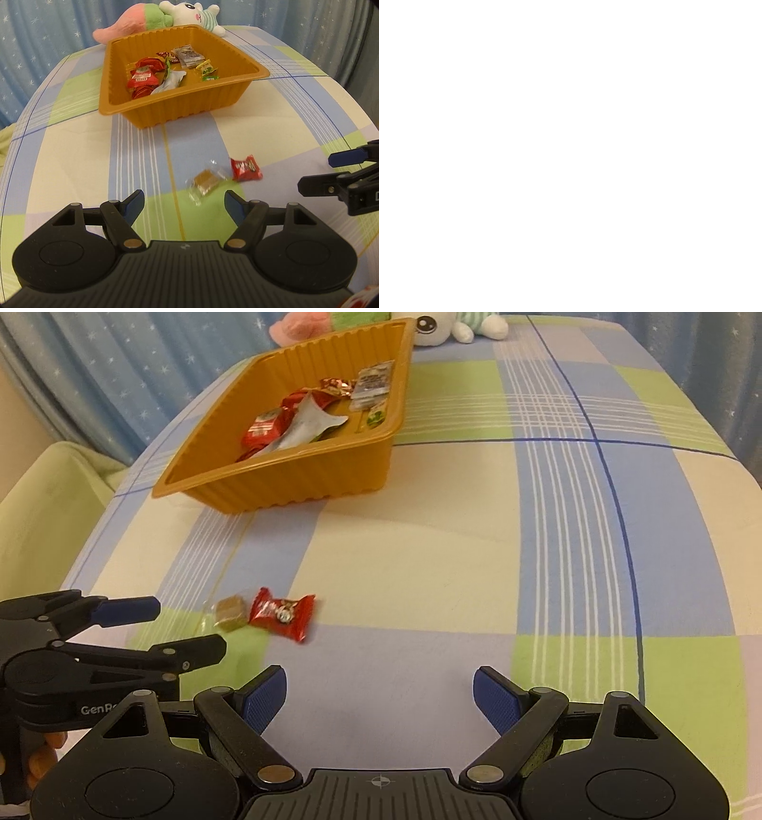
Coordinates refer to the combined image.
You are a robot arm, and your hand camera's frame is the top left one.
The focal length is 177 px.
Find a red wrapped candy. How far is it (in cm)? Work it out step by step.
Location: (245, 168)
Opposite edges: (245, 158), (248, 180)
Apparent size = √((248 - 245)² + (180 - 158)²) = 22 px
Real size ≈ 2.4 cm
Depth = focal length · real size / apparent size = 177 · 2.4 / 22 = 19.3 cm
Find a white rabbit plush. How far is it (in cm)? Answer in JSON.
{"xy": [189, 14], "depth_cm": 37.1}
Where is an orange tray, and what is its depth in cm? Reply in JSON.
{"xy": [180, 108], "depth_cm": 21.7}
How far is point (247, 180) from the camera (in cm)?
18.7
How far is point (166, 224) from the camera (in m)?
0.164
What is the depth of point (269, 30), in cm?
67.4
